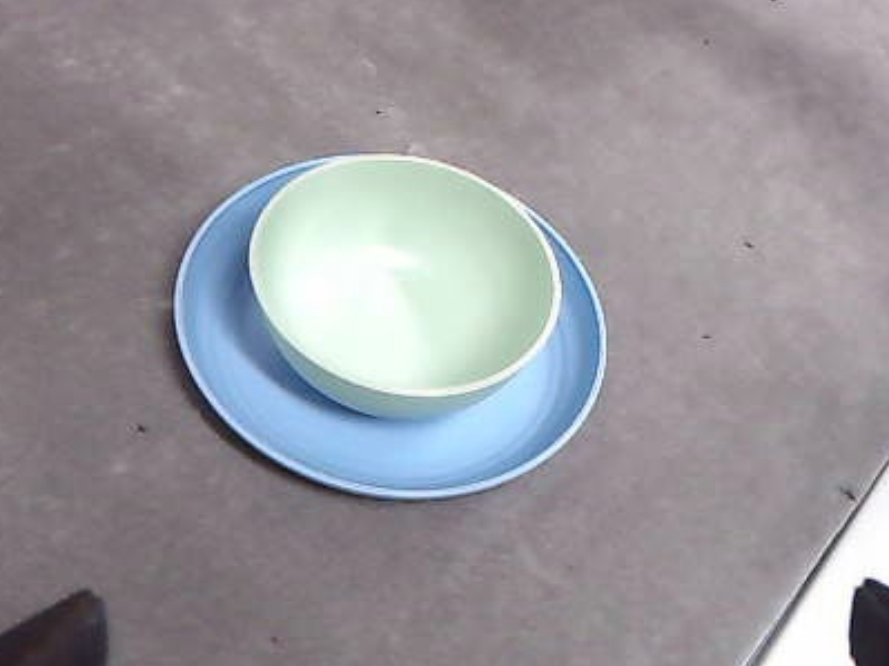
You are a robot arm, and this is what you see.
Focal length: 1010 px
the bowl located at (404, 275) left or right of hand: left
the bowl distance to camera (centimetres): 50.5
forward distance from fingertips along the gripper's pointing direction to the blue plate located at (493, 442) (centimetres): 31.3
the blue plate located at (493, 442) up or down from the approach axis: down
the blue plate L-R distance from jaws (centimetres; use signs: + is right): 0.4
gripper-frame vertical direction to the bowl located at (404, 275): down
